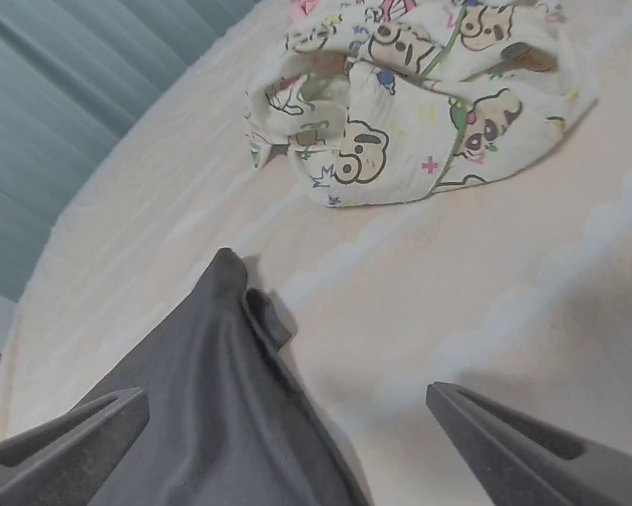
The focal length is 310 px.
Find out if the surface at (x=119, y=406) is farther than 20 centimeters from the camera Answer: no
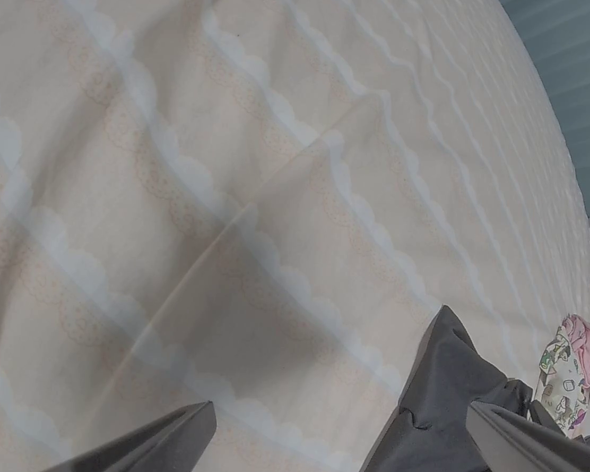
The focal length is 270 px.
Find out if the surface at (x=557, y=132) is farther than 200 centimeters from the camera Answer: no
